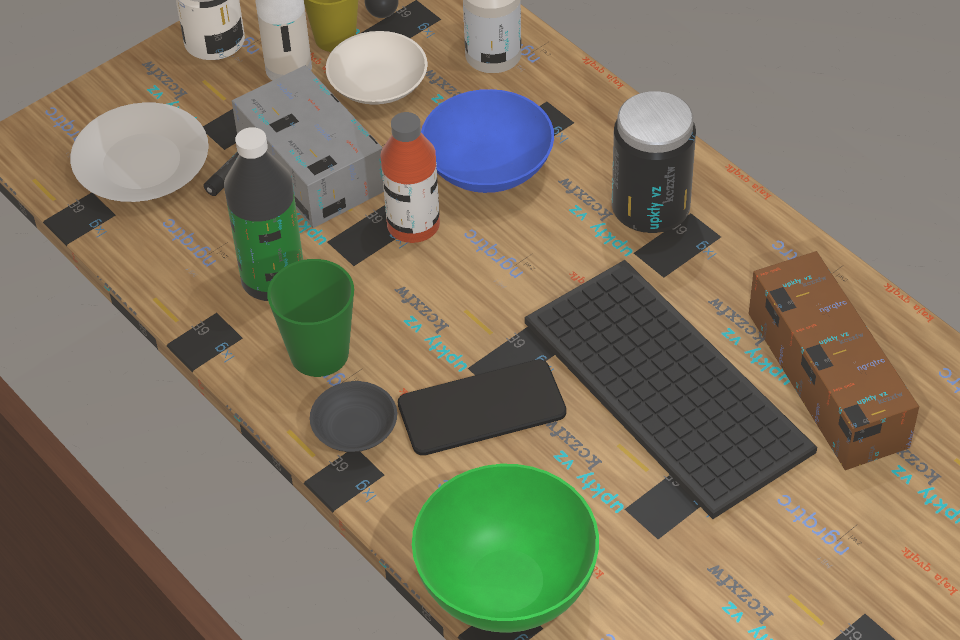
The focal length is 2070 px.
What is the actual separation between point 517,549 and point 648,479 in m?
0.15

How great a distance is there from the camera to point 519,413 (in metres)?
2.04

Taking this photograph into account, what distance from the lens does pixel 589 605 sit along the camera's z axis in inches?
74.98

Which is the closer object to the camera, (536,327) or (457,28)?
(536,327)

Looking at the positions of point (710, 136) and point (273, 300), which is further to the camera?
point (710, 136)

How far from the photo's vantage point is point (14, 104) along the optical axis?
10.689 ft

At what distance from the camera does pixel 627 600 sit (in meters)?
1.91

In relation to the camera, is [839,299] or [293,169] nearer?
[839,299]

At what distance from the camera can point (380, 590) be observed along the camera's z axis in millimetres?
2668

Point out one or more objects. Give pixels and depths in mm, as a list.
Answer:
- bottle [410, 181]: 2122 mm
- bowl [505, 546]: 1942 mm

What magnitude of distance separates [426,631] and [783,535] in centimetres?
79.1

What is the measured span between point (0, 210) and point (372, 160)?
110.1 cm

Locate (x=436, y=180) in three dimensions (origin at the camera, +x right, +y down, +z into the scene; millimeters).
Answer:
(-45, -145, 2154)

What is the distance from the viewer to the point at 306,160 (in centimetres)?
218.3

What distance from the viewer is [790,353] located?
2037mm

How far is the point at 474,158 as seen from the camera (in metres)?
2.27

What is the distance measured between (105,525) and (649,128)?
788 millimetres

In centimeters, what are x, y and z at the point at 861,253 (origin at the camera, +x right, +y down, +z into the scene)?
(55.6, -9.7, 301.2)
